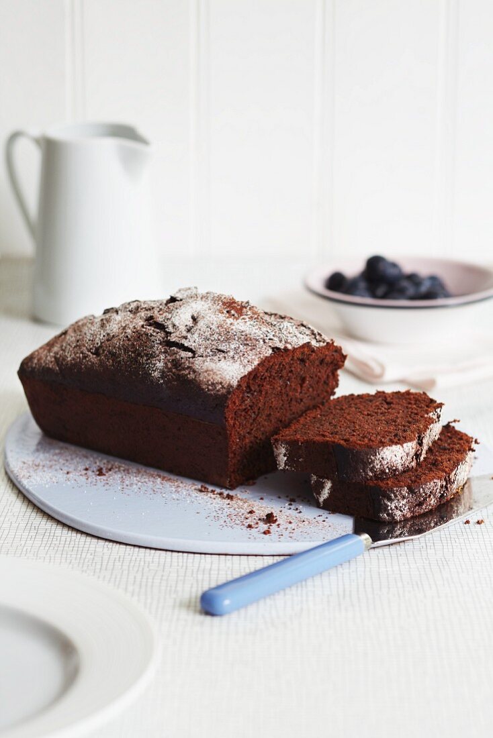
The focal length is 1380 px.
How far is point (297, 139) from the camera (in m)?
1.428
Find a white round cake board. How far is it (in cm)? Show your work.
Pixel: (162, 501)
Edges: (5, 465), (348, 531)
Size in pixels = sqrt((348 - 5)^2 + (531 - 465)^2) = 349 px
Actual size: about 20.2 cm
Depth = focal length * actual size / size in pixels = 1380 * 20.2 / 349 = 79.9 cm
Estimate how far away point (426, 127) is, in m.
1.434
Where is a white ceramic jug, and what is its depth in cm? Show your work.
Pixel: (90, 219)
Edges: (88, 123), (92, 312)
Size in pixels = sqrt((92 - 88)^2 + (312 - 123)^2) = 189 px
Actual size: about 15.2 cm
Depth = focal length * actual size / size in pixels = 1380 * 15.2 / 189 = 111.0 cm
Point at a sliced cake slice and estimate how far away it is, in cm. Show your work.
Pixel: (361, 436)
Edges: (275, 452), (439, 420)
Size in pixels = sqrt((439 - 275)^2 + (452 - 420)^2) = 167 px
Actual size: about 9.6 cm
Depth = focal length * actual size / size in pixels = 1380 * 9.6 / 167 = 79.3 cm
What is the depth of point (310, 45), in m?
1.393
